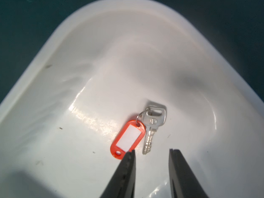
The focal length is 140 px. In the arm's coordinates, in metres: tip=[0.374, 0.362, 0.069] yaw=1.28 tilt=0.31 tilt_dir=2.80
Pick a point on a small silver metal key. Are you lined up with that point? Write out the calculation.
Small silver metal key: at (152, 124)
Going straight down, the gripper lands at: (148, 128)
Error right in the picture ≈ 0.004 m
Error up in the picture ≈ 0.005 m
Picture right, in the arm's axes = (cos(yaw), sin(yaw)) = (cos(1.28), sin(1.28)) = (0.287, 0.958)
Picture up, in the arm's axes = (-sin(yaw), cos(yaw)) = (-0.958, 0.287)
Move = error right * picture right + error up * picture up = 0.004 * (0.287, 0.958) + 0.005 * (-0.958, 0.287) = (-0.004, 0.005) m
Target = tip + move = (0.374, 0.362) + (-0.004, 0.005) = (0.370, 0.367) m
Length of the move = sqrt((-0.004)^2 + 0.005^2) = 0.006 m
Lined up (within 0.02 m)? 0.006 < 0.02, so yes
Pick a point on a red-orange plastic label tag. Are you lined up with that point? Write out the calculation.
Red-orange plastic label tag: at (127, 138)
Going straight down, the gripper lands at: (148, 128)
Error right in the picture ≈ -0.022 m
Error up in the picture ≈ -0.010 m
Picture right, in the arm's axes = (cos(yaw), sin(yaw)) = (cos(1.28), sin(1.28)) = (0.287, 0.958)
Picture up, in the arm's axes = (-sin(yaw), cos(yaw)) = (-0.958, 0.287)
Move = error right * picture right + error up * picture up = -0.022 * (0.287, 0.958) + (-0.010) * (-0.958, 0.287) = (0.003, -0.024) m
Target = tip + move = (0.374, 0.362) + (0.003, -0.024) = (0.377, 0.338) m
Length of the move = sqrt(0.003^2 + (-0.024)^2) = 0.024 m
Lined up (within 0.02 m)? 0.024 >= 0.02, so no
